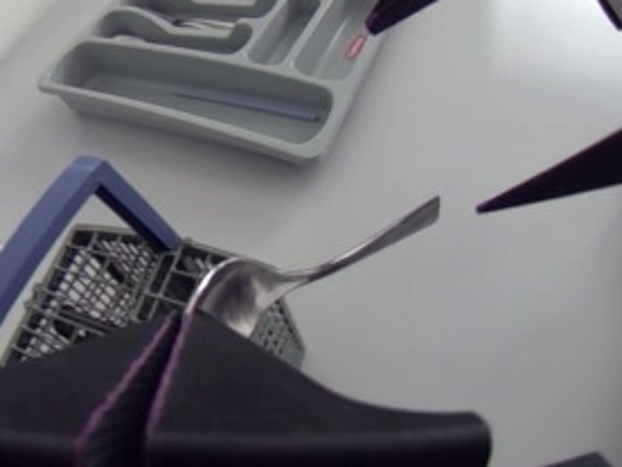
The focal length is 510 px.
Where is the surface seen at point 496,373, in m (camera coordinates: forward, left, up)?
(0.338, -0.135, -0.099)

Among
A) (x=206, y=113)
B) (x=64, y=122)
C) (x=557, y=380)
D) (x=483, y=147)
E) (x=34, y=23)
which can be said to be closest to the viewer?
(x=557, y=380)

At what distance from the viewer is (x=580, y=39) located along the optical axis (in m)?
0.493

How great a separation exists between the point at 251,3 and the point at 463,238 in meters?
0.387

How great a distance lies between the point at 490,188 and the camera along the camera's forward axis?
0.417 metres

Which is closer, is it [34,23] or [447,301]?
[447,301]

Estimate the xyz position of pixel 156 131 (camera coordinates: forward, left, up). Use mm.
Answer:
(519, 163, 108)

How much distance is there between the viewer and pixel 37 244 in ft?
0.606

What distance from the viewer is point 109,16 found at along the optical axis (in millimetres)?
575

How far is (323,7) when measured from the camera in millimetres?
522

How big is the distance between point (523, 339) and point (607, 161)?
0.242 meters

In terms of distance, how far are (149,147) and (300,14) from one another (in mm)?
233

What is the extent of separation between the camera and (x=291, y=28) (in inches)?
21.60

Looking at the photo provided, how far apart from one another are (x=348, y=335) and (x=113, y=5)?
0.508 metres

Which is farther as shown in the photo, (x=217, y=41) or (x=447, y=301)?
(x=217, y=41)

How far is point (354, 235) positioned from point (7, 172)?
42.1cm

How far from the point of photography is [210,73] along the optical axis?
50.7 centimetres

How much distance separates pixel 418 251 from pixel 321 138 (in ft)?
0.413

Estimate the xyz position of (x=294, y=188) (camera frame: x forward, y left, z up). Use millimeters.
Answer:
(451, 15, 40)

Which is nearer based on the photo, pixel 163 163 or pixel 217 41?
pixel 163 163

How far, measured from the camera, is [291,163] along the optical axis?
46.7cm

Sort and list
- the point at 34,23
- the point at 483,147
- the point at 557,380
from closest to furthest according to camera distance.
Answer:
the point at 557,380, the point at 483,147, the point at 34,23

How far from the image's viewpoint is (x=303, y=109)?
0.489 metres
